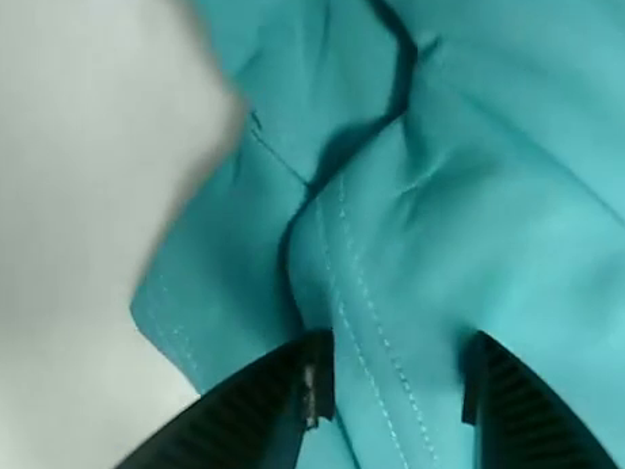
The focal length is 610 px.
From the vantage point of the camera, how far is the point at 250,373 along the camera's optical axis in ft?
0.378

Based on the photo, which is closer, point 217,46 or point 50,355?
point 217,46

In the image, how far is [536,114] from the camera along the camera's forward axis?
0.116 metres

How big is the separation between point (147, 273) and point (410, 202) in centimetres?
6.2

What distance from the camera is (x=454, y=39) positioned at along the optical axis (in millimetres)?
112

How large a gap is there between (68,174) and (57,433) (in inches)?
2.79

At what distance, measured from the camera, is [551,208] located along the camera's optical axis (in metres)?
0.121

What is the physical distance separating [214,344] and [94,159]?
4.7 cm

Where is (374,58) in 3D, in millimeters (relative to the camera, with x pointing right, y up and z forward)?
(12, 32, 114)

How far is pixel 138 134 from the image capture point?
0.129 metres

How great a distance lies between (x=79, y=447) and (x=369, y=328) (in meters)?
0.087

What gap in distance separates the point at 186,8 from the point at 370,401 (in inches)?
3.53

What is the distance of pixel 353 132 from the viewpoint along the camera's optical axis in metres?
0.119

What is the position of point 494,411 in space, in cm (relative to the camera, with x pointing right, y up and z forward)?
(3.1, -3.0, 10.1)

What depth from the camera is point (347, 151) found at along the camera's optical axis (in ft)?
0.395

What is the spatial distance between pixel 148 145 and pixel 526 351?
0.305 ft

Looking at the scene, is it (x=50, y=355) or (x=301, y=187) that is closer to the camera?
(x=301, y=187)

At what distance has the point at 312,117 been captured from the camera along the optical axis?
0.118 metres

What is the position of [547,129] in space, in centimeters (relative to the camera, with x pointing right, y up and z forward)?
(4.5, 2.0, 11.7)

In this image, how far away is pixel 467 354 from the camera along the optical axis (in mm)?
131
